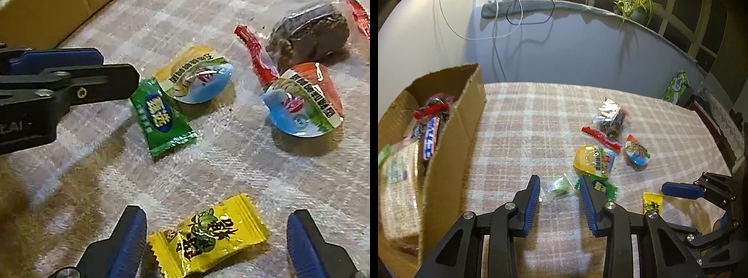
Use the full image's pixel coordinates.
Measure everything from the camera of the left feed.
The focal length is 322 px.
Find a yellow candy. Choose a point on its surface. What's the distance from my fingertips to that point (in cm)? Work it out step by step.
Where the fingertips would meet: at (217, 223), depth ≈ 12.9 cm
Yellow candy: at (209, 238), depth ≈ 12.6 cm
Ahead = object depth − fingertip depth = 12.6 − 12.9 = -0.3 cm
Right of the fingertips ≈ -0.3 cm
Down from the fingertips ≈ 0.6 cm
Distance = √(ahead² + right² + down²) = √((-0.3)² + (-0.3)² + 0.6²) = 0.7 cm
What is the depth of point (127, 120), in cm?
18.1
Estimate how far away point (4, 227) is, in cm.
14.9
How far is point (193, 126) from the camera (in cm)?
17.2
